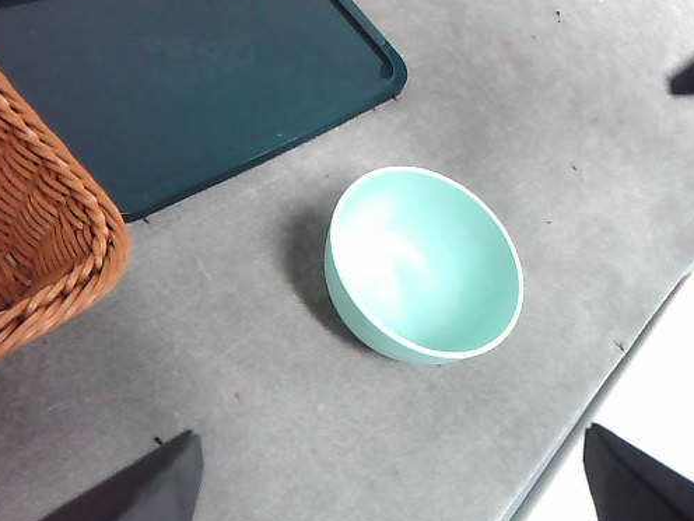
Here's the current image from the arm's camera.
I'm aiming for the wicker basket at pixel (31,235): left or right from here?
left
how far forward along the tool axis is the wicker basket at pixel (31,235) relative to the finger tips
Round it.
approx. 0.18 m
